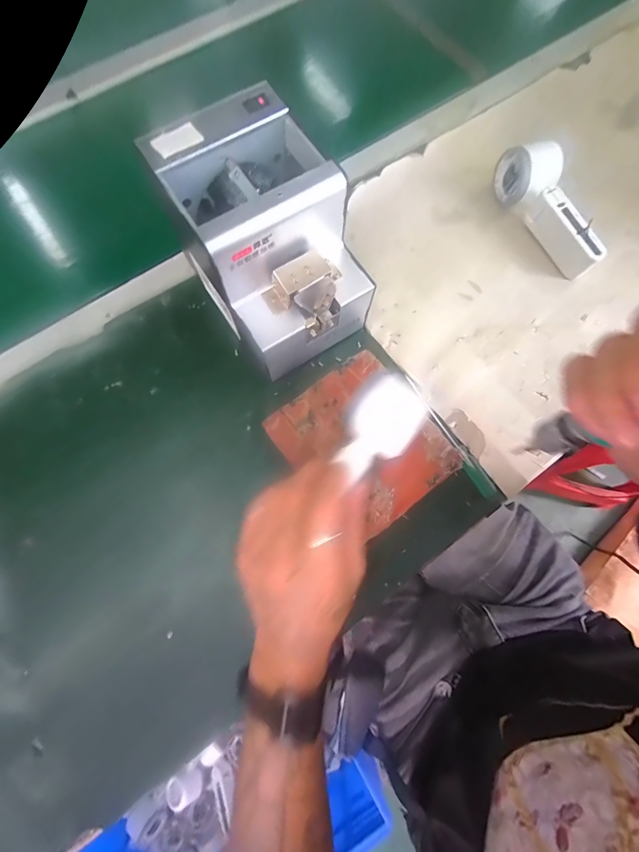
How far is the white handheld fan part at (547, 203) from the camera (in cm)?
40.9
